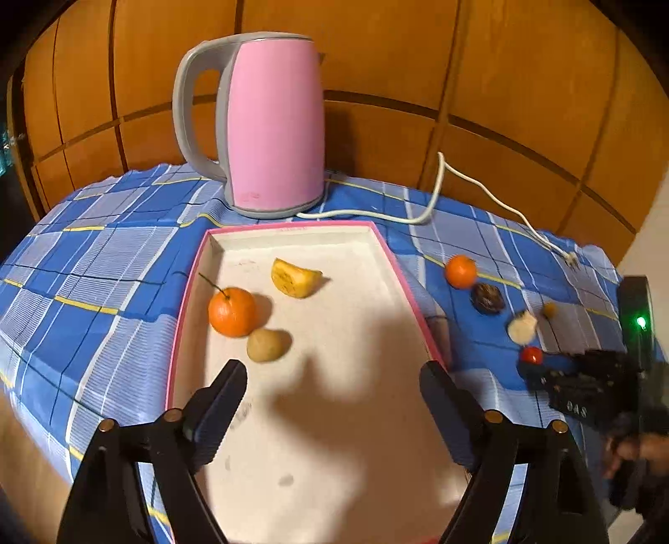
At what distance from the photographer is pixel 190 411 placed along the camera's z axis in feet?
0.231

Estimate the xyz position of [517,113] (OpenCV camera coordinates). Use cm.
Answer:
(34.1, -33.0, 29.2)

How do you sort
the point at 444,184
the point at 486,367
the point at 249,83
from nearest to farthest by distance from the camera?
the point at 486,367
the point at 249,83
the point at 444,184

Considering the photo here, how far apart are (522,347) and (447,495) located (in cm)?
18.5

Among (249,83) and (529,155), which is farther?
(529,155)

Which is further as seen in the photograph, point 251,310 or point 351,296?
point 351,296

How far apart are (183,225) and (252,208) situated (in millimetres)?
103

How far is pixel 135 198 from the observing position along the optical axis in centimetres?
36.8

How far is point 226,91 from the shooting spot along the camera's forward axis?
20.2 centimetres

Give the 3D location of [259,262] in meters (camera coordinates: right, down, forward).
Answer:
(-0.076, -0.031, 0.263)

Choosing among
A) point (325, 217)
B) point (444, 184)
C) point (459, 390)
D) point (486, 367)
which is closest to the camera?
point (459, 390)

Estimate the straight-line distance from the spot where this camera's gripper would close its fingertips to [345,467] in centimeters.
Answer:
8.1

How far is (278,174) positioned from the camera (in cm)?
28.1

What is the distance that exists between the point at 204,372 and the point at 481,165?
541 millimetres

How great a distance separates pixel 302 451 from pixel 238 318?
10.6 centimetres

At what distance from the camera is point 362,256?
0.922ft

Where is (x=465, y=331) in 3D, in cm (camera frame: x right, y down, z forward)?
(13.4, 3.9, 23.1)

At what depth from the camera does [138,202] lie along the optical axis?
355 mm

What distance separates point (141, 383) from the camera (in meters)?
0.158

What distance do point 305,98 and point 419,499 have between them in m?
0.385

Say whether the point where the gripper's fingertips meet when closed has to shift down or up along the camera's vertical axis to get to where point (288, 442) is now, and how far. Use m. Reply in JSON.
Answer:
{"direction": "down", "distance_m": 0.065}

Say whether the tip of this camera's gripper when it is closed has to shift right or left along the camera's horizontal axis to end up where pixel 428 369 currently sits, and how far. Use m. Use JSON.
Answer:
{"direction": "right", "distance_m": 0.041}

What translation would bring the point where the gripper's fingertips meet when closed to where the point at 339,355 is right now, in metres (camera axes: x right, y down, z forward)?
(0.006, 0.015, 0.067)

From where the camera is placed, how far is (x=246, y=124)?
0.229m

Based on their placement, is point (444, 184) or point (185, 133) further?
point (444, 184)

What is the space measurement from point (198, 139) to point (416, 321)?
55.6cm

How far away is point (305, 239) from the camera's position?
10.98 inches
